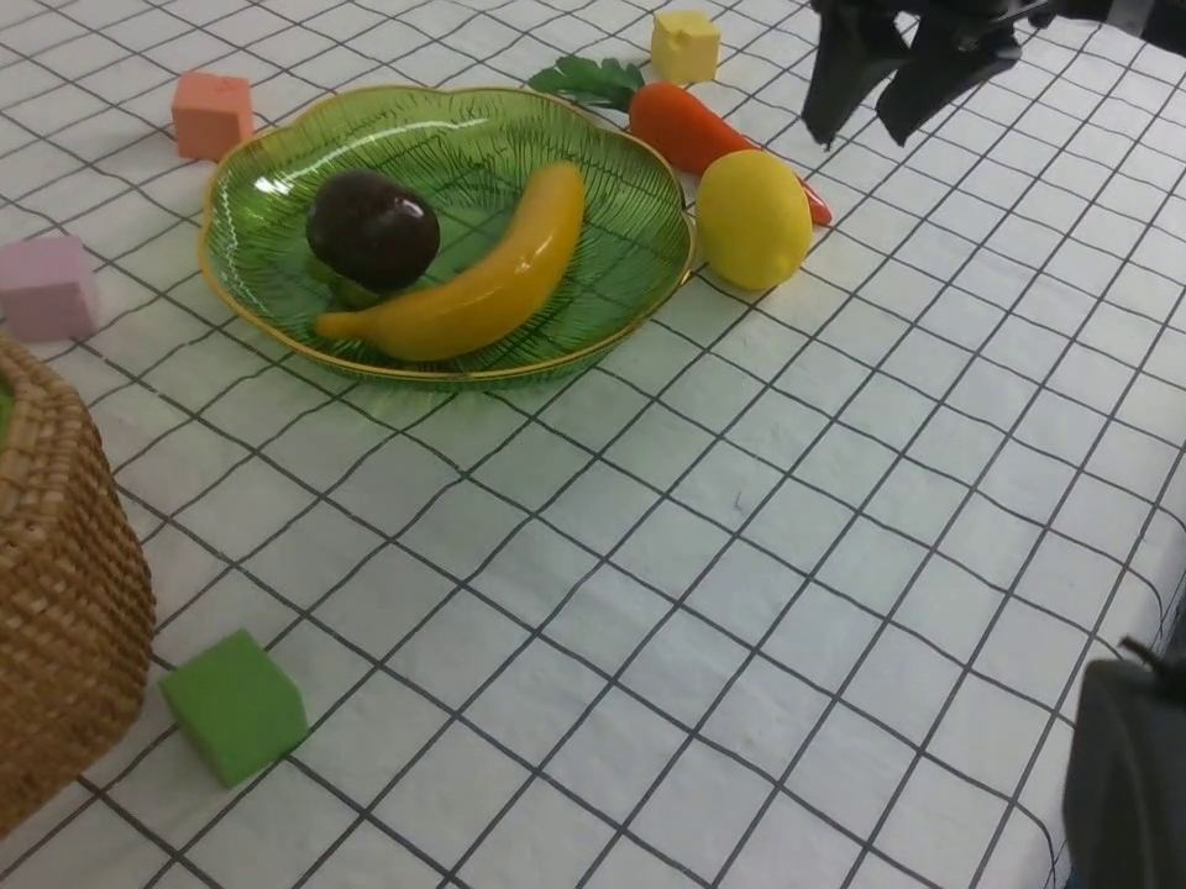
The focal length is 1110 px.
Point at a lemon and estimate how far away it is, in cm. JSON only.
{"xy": [752, 211], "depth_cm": 59.0}
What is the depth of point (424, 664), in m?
0.458
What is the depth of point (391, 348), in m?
0.541
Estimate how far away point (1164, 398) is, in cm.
63.0
